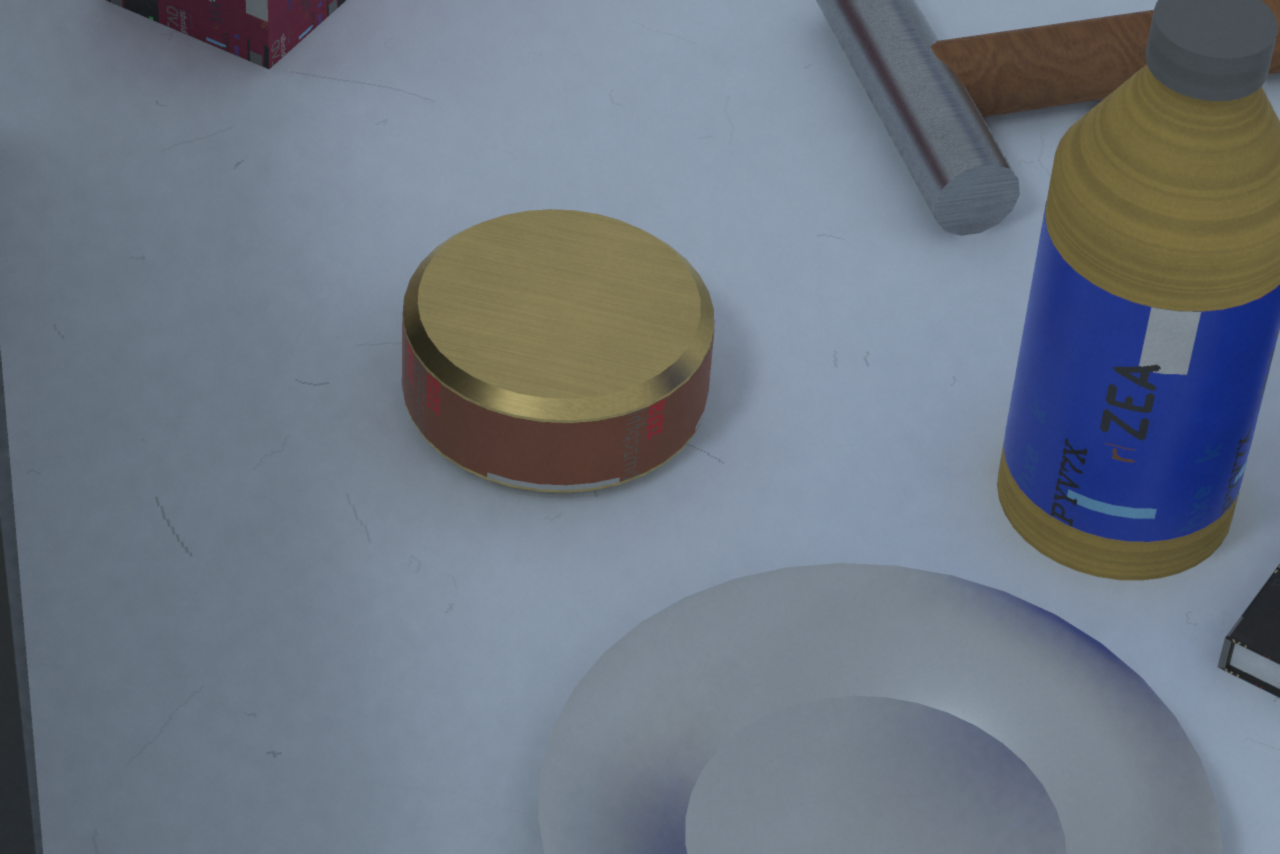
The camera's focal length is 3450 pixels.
(1) How far is the can at column 556, row 350 from where the picture was taken (centimeters)? Round it.
Solution: 92 cm
(2) Distance of point column 606, row 27 from the lens (centimeters)? Round it.
Solution: 108 cm
(3) Check whether the bottle at column 1152, row 306 lies at a greater depth than point column 1138, row 2. Answer yes or no.
Solution: no
(4) Compute the depth of point column 1249, row 676 in camera coordinates. Give it in centimeters. Round it.
Solution: 90 cm
(5) Under 150 cm from the camera, point column 980, row 436? Answer yes or no.
Solution: yes
(6) What distance is there between the can at column 556, row 350 and the bottle at column 1152, row 306 (centimeters)? Round it.
Solution: 16 cm
(7) Give me the depth of point column 1193, row 399. Give it in centimeters. Round it.
Solution: 87 cm
